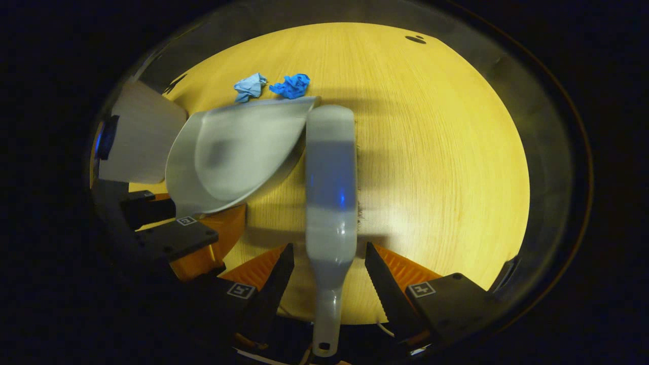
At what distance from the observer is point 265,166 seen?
0.526 feet

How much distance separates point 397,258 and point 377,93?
200 millimetres

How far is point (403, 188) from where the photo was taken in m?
0.147

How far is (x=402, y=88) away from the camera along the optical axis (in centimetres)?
15.8

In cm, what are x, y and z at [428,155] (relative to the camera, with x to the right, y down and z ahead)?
(11.1, -3.7, 14.6)

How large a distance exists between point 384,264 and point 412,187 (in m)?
0.091

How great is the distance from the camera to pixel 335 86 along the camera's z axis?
0.166 m

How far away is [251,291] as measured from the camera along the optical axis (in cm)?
6.1

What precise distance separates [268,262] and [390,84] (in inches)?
10.15

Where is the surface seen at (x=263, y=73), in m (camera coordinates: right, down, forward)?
(-0.098, -0.204, 0.182)

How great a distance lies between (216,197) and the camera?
0.162 meters

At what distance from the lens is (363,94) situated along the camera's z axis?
0.162m

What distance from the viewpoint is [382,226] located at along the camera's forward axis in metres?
0.147

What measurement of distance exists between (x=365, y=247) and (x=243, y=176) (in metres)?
0.154
